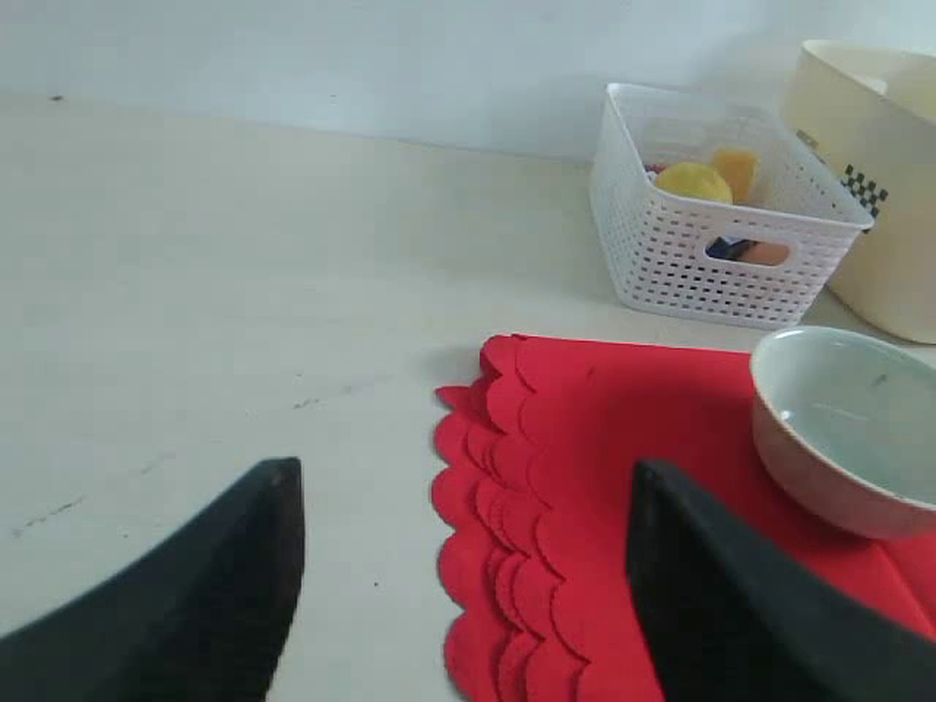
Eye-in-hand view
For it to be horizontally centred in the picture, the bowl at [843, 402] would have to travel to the left.
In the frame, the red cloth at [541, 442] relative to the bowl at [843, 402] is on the left.
